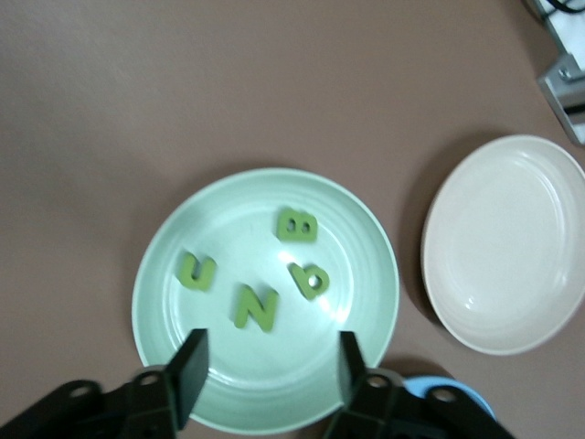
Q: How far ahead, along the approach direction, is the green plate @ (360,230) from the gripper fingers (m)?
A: 0.122 meters
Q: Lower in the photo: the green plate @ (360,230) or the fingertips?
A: the fingertips
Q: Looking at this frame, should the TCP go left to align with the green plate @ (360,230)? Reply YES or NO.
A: NO
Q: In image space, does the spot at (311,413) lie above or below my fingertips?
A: below
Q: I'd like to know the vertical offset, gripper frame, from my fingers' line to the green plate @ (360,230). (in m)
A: 0.046 meters up
